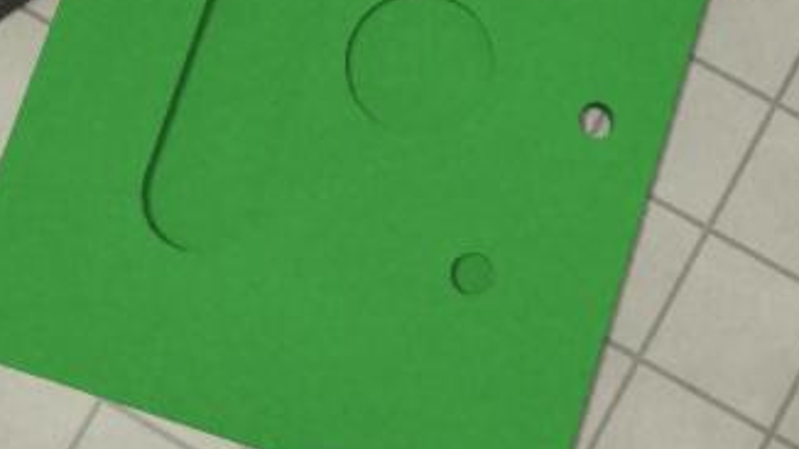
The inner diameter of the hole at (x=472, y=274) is 0.5 inches.
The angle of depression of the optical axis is 85°.
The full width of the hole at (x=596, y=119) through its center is 0.4 inches.
